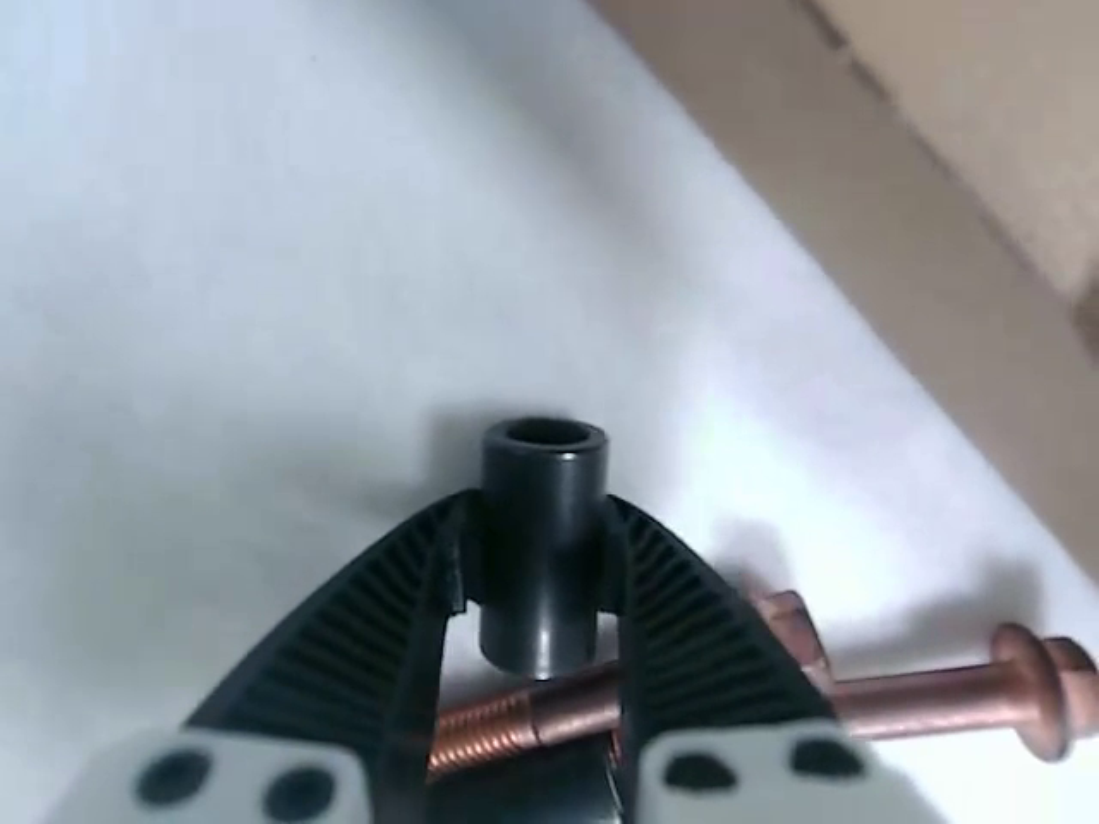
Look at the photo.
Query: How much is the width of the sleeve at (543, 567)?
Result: Around 20 mm
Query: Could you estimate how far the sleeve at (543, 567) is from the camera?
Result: Around 122 mm
